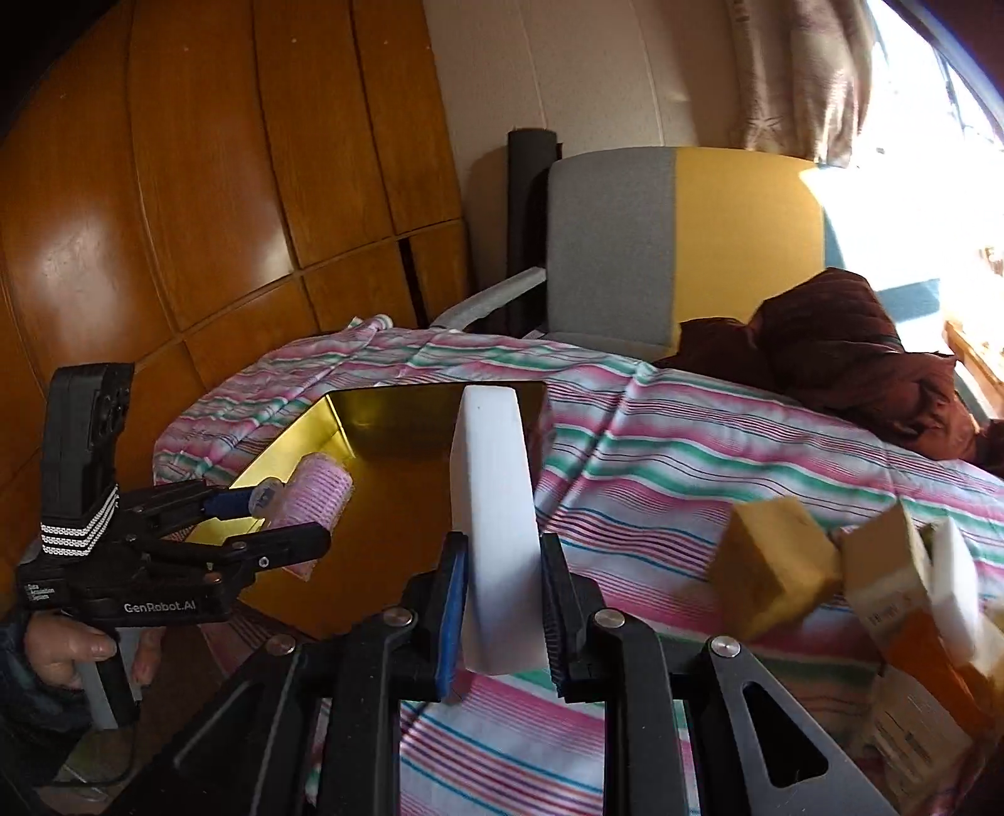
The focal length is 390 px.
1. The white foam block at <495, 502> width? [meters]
0.023 meters
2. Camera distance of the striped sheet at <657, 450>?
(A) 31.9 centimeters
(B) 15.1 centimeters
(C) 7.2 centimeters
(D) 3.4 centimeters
(A)
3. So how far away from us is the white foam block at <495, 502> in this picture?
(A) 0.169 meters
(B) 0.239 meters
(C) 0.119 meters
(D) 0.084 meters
(C)
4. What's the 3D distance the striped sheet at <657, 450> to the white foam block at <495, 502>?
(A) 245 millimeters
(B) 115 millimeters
(A)
